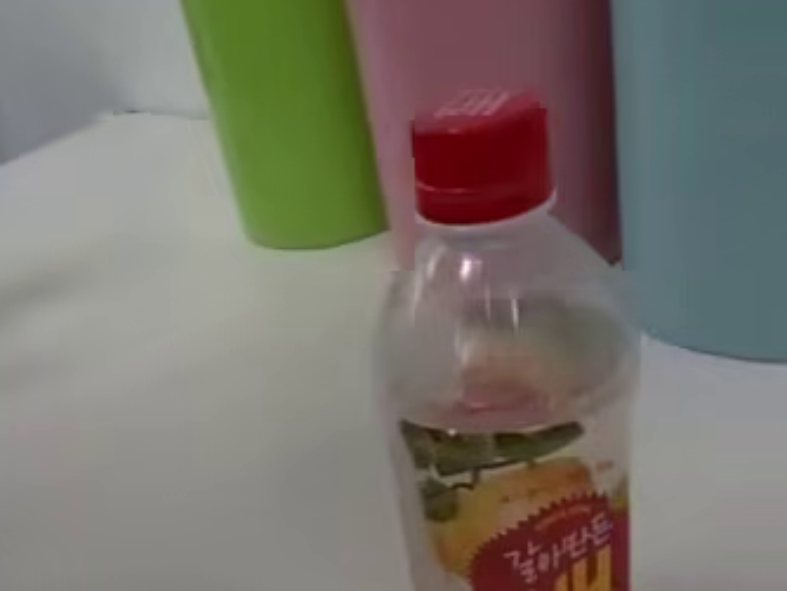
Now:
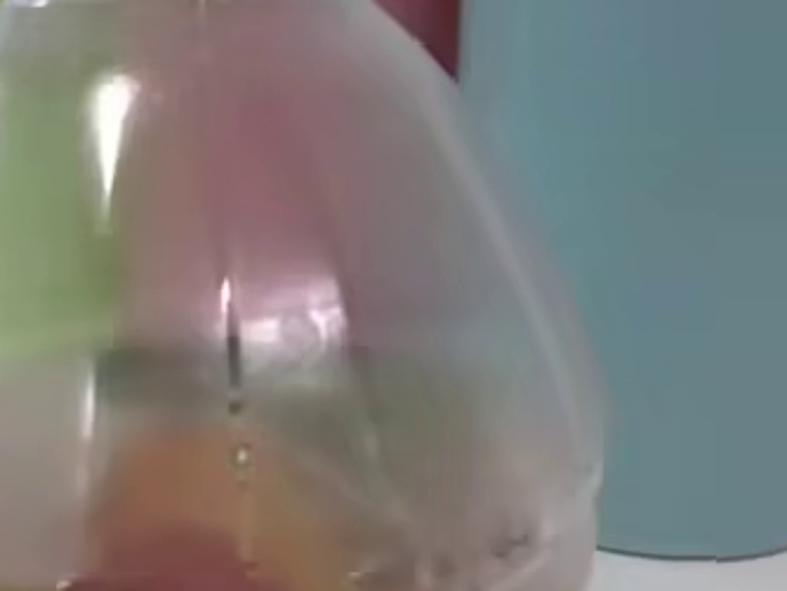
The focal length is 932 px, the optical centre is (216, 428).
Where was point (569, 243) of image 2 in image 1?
[698, 152]
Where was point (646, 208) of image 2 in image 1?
[750, 123]
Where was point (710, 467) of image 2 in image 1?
out of view
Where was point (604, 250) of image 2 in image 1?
[723, 155]
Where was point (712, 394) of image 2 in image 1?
out of view
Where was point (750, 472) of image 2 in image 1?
out of view
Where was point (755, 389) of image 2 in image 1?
out of view
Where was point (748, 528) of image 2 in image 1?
out of view
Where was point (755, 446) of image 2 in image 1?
out of view
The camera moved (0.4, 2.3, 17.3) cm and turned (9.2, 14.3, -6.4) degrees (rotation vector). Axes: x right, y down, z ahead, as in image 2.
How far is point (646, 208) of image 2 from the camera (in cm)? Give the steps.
Same point in image 1: (750, 123)
Lens distortion: too large to triangulate
Estimated depth: about 26.7 cm
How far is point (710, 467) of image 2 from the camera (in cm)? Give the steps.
Same point in image 1: out of view, so can't triangulate
Estimated depth: about 29.4 cm
